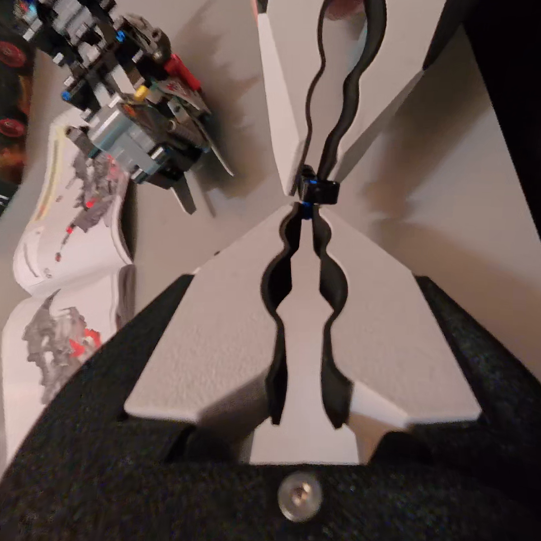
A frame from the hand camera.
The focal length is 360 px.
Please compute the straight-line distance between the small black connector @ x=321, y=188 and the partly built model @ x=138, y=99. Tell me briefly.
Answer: Roughly 0.125 m.
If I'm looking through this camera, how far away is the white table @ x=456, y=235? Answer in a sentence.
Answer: Its depth is about 0.166 m.
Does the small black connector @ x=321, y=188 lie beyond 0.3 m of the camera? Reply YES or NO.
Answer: NO
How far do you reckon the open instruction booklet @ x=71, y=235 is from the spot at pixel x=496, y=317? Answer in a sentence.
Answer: My estimate is 0.304 m.
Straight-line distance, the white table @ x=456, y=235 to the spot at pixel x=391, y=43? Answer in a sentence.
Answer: That's roughly 0.091 m.
